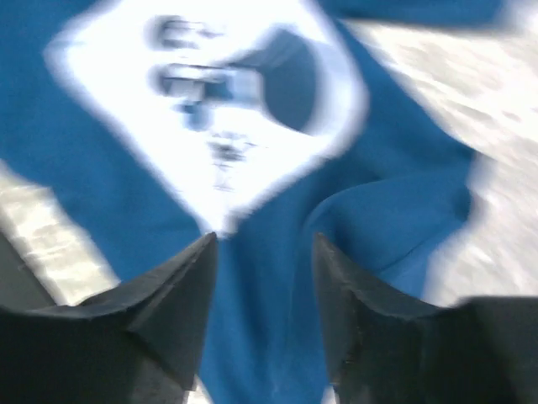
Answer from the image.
> Tell me how far the end effector's fingertips are from the blue fabric at pixel (387,201). Use mm. A rough figure will do.
Around 141 millimeters
> Could you estimate how far the t-shirt at pixel (174,121) is from the fingertips of the gripper, in mm? A rough figure will do.
Around 142 millimeters
